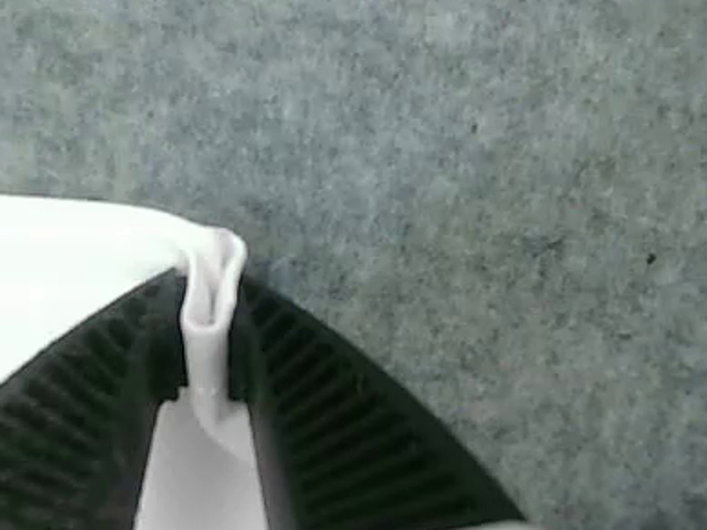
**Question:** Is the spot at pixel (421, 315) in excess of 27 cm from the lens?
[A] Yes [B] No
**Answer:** B

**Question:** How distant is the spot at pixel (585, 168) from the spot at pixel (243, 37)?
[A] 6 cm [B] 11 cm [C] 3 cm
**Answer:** A

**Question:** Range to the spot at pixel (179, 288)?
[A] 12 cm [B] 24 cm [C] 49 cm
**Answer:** A

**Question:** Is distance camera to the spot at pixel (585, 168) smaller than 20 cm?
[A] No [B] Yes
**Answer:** B

